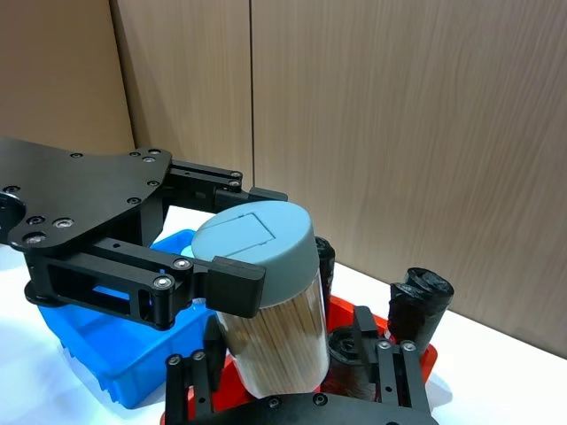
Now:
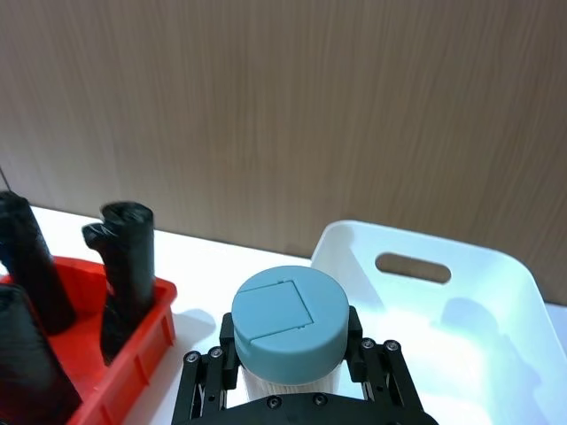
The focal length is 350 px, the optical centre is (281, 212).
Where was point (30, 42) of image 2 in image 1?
[322, 110]
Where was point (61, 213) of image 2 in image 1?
hidden
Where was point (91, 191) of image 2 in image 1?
[325, 231]
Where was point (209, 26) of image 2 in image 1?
[504, 117]
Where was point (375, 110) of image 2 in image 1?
out of view
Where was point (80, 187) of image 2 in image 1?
[316, 225]
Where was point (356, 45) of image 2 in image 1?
out of view
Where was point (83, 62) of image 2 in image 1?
[363, 130]
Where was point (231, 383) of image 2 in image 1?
on the gripper
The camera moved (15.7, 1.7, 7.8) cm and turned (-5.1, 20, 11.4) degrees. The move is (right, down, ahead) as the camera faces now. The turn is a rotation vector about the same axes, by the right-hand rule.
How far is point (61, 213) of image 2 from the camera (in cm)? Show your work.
Same point in image 1: hidden, so can't triangulate
Depth by eye ≈ 58.7 cm
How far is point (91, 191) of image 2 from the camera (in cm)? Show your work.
Same point in image 1: (325, 231)
Lens distortion: small
Without the rotation = (325, 231) rotated by (5.1, -20, -11.4) degrees = (202, 203)
Disparity in x = 202 − 91 = 111 px
Pixels from centre = 202 − 281 = -79 px
Depth = (focal length × move right − pixels from centre × move ahead) / disparity = (350 × 15.7 − (-79) × 7.8) / 111 = (5495 − (-616.2)) / 111 = 6111.2 / 111 = 55.1 cm
